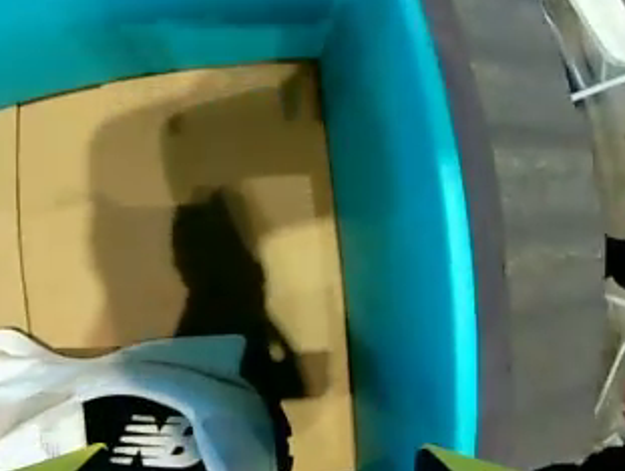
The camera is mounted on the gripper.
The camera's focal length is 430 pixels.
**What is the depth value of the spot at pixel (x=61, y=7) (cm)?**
Approx. 15.9 centimetres.

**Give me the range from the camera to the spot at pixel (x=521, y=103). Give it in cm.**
Approx. 31.9 centimetres.

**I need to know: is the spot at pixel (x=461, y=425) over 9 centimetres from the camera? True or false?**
True.

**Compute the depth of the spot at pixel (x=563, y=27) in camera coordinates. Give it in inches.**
Approx. 52.6 inches.

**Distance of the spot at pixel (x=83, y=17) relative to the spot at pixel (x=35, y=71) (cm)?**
Approx. 6.3 centimetres.

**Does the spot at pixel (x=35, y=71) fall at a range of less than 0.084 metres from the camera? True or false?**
False.

